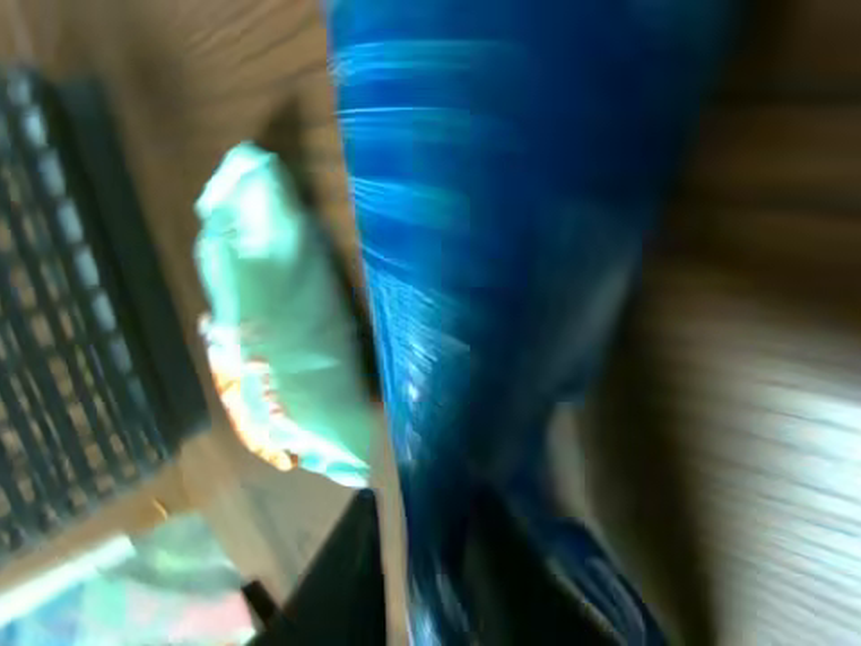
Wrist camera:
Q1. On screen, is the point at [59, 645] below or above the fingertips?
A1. below

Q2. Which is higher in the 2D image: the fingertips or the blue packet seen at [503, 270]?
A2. the blue packet seen at [503, 270]

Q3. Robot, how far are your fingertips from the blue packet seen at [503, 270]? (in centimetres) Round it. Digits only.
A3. 5

